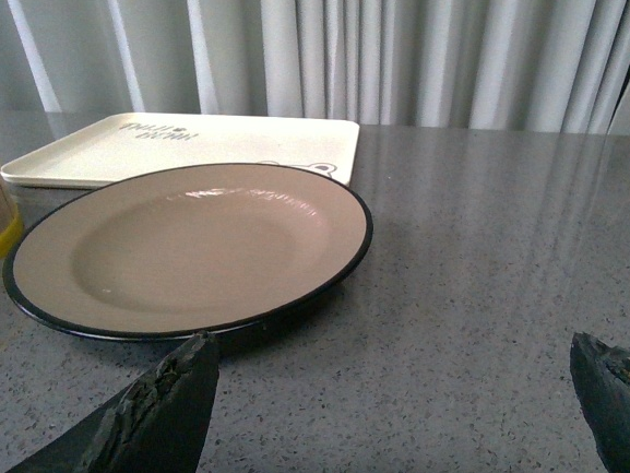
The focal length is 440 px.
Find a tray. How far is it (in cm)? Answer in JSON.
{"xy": [122, 146], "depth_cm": 59.2}
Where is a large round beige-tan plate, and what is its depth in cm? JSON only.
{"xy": [168, 253], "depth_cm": 31.3}
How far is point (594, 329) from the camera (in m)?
0.278
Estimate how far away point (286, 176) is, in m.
0.366
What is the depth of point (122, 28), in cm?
64.9
